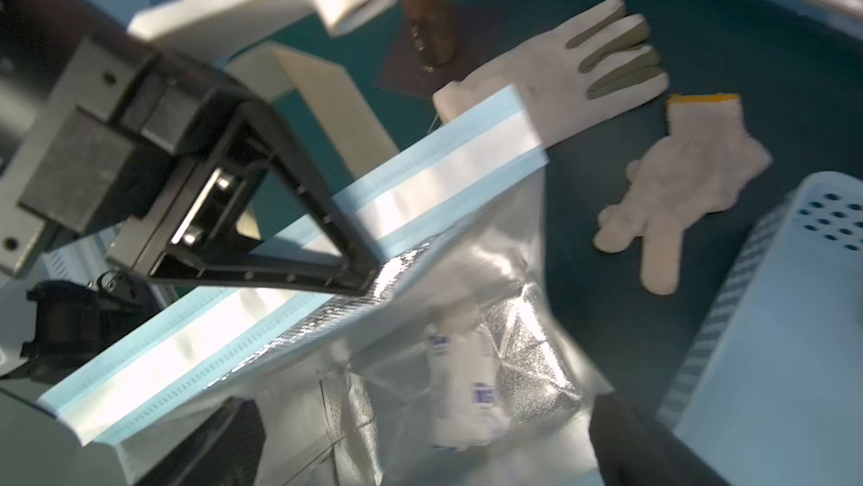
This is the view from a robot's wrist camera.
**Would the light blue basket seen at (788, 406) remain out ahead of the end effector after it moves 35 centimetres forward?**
No.

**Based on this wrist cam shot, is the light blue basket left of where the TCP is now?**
No.

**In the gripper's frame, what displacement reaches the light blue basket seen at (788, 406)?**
Right by 30.0 centimetres; down by 18.9 centimetres; forward by 14.9 centimetres.

